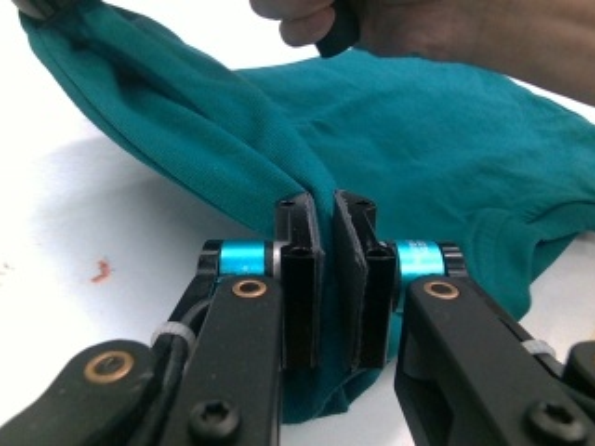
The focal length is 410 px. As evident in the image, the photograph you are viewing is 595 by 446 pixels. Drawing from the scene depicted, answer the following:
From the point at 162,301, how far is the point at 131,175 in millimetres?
81

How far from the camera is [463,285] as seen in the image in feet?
0.251

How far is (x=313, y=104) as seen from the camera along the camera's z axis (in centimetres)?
27.5

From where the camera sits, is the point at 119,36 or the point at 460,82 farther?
the point at 460,82

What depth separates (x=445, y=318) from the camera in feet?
0.220

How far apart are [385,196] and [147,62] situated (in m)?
0.138

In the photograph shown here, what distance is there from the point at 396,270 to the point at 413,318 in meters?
0.014

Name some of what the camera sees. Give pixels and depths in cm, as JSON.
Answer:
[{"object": "teal cloth", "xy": [450, 158], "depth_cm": 25.7}]

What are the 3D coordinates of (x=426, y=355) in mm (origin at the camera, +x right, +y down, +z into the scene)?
(22, 22, 68)

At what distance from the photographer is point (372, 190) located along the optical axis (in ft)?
0.737

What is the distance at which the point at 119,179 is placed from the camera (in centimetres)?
20.6

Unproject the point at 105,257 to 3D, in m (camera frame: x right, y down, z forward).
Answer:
(-0.084, 0.015, 0.173)

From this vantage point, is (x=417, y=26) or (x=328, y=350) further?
(x=417, y=26)

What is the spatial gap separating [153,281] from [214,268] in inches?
3.73

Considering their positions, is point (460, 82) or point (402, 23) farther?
point (460, 82)

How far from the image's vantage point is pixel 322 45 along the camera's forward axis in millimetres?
199

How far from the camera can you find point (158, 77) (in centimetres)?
13.8

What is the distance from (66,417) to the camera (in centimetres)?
4.9
